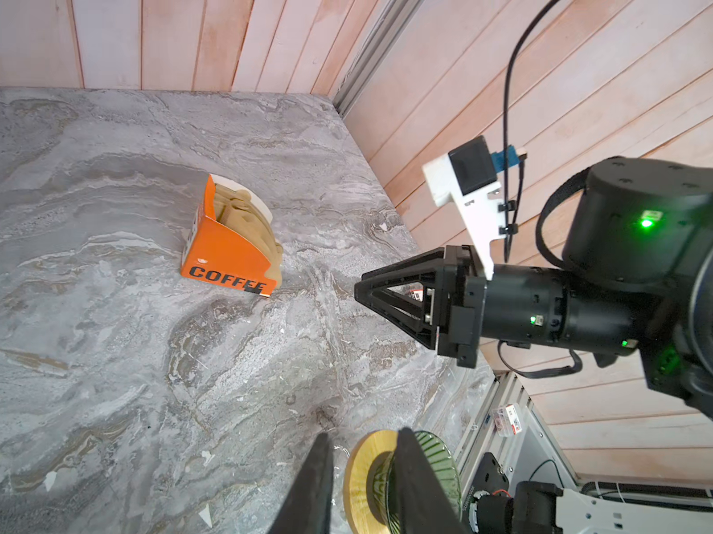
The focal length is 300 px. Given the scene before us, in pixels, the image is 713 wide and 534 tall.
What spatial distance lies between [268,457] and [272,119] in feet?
1.685

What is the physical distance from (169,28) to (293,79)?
24.3 centimetres

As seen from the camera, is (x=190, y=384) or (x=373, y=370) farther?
(x=373, y=370)

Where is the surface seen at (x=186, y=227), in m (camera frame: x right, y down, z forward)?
(-0.221, -0.048, 0.400)

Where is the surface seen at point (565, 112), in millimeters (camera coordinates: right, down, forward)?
(353, -243, 500)

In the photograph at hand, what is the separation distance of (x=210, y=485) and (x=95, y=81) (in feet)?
1.567

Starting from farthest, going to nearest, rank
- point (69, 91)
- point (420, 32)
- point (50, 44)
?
point (420, 32)
point (69, 91)
point (50, 44)

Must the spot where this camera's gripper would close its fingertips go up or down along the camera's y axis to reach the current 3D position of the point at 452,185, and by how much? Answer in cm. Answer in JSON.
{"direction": "up", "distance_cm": 10.7}

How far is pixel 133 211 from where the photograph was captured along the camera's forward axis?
0.370m

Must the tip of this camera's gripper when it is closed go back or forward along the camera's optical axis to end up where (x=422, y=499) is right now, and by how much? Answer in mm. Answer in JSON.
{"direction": "back", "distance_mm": 29}

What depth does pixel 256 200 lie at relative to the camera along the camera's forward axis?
14.24 inches

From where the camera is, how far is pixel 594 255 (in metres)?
0.180

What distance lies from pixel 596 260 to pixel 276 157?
49.0 cm

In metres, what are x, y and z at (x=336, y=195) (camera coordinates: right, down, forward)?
(-0.039, -0.129, 0.587)

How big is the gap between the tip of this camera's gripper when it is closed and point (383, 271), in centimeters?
17.9

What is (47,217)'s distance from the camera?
12.67 inches

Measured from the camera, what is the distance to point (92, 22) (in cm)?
34.8

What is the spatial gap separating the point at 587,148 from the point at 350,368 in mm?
522

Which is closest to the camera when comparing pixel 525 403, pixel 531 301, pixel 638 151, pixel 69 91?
pixel 531 301

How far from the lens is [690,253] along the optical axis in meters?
0.163

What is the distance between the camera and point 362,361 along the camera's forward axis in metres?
0.472

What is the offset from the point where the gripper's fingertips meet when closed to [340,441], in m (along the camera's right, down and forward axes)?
(-0.023, 0.169, 0.311)

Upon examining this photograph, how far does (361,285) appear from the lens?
0.879 feet

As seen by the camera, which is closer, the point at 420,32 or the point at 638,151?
the point at 638,151

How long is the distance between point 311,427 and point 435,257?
274mm

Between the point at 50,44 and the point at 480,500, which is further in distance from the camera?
the point at 480,500

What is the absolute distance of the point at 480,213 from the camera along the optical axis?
218 mm
